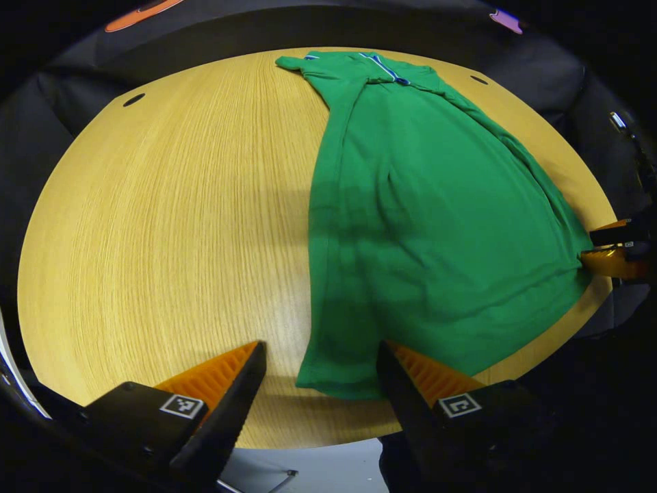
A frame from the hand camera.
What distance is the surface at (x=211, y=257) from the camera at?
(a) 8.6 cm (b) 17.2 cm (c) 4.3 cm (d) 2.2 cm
(b)

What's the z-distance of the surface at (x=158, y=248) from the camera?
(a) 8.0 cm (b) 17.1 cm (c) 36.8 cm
(b)

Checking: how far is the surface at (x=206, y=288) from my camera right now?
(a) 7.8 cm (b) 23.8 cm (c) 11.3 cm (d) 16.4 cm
(d)

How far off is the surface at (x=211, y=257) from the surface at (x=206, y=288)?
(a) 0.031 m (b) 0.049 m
(a)

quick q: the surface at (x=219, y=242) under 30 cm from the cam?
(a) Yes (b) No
(a)

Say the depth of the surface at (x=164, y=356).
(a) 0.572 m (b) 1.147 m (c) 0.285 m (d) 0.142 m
(d)

